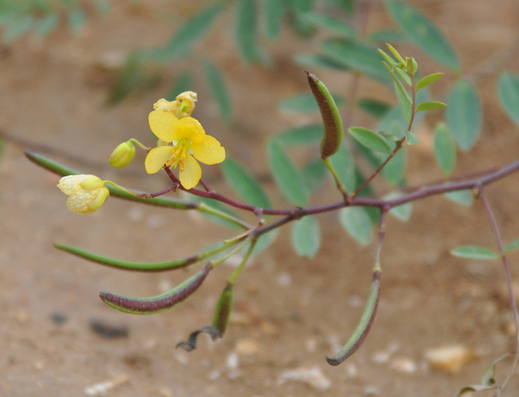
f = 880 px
Question: Before I pick it up, is the yellow flower at (x=181, y=147) wider than 0.3 in? (yes/no)
Answer: yes

Question: real length of the curved seed pod at (x=126, y=262), in inches?
Answer: about 1.5 in

Question: Please estimate the real-world length of the pebble at (x=306, y=377), taking its longest visible dimension. [inches]
Answer: about 0.6 in

Question: Quick one: depth of the curved seed pod at (x=126, y=262), in inches?
Answer: about 9.0 in

